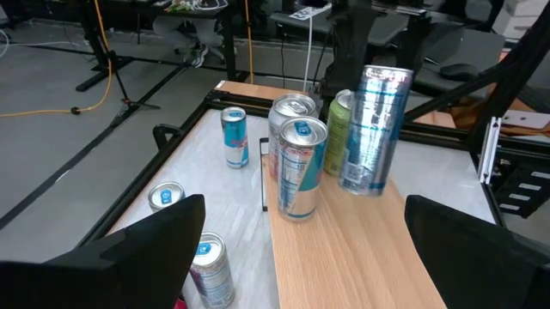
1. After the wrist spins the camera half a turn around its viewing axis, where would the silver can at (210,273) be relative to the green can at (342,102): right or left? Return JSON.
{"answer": "right"}
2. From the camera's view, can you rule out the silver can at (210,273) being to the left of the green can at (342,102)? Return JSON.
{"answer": "no"}
